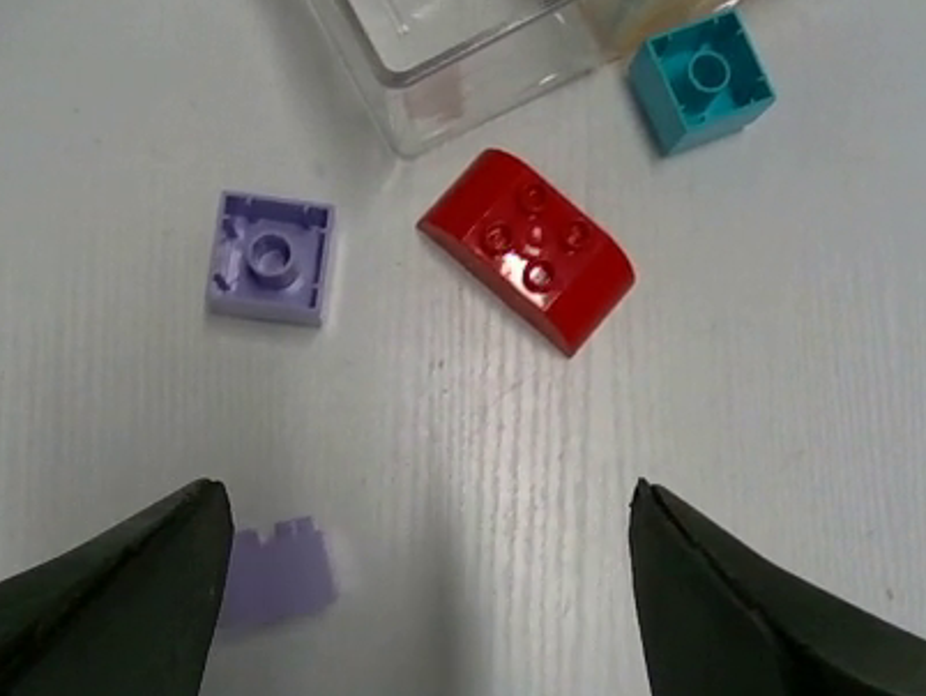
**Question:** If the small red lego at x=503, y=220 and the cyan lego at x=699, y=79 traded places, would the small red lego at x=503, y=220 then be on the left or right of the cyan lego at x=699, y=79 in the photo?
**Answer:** right

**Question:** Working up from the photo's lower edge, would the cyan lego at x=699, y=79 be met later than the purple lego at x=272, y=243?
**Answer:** yes

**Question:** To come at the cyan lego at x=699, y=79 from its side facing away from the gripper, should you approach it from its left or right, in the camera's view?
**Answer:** right

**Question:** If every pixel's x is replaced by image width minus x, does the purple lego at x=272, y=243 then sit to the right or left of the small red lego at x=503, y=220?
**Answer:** right

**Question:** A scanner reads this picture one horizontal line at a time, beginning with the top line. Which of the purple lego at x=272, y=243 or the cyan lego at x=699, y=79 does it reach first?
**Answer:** the cyan lego

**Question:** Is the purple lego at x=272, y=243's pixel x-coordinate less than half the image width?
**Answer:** yes

